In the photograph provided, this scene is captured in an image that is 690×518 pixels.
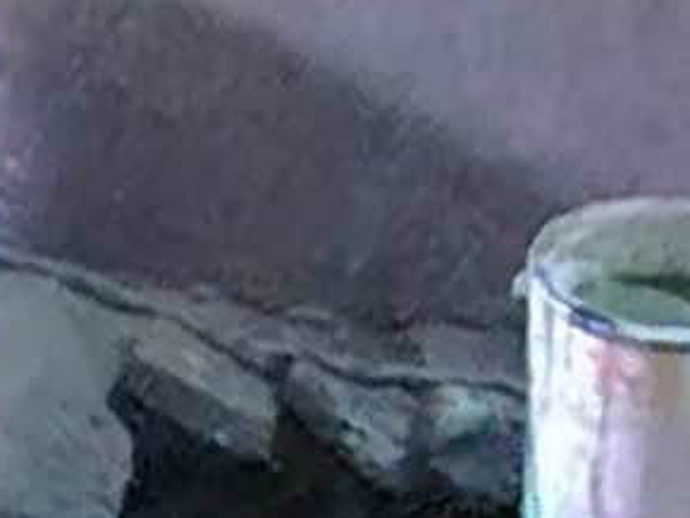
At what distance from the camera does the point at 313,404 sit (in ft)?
4.843

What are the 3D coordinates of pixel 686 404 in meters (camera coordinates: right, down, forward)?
(0.199, 0.086, 1.152)

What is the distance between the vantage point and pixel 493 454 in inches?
56.05

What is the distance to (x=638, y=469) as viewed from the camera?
1.170 m

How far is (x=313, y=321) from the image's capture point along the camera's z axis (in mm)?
1468

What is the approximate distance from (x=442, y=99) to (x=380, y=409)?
0.863 feet

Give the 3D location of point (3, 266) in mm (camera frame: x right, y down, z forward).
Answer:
(-283, 6, 1554)

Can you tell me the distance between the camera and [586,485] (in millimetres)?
1202

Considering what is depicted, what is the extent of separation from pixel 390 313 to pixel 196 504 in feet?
0.848

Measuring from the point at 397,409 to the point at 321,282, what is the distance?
11.2 centimetres

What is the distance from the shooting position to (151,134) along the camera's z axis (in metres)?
1.475

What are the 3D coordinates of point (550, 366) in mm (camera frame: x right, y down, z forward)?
(123, 65, 1173)

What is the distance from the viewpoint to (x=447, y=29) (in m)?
1.307

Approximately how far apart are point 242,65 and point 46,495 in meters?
0.355

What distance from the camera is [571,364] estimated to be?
1.158 meters

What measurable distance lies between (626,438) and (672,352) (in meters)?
0.066

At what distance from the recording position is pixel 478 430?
142.5 cm

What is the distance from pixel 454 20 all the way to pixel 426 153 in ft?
0.374
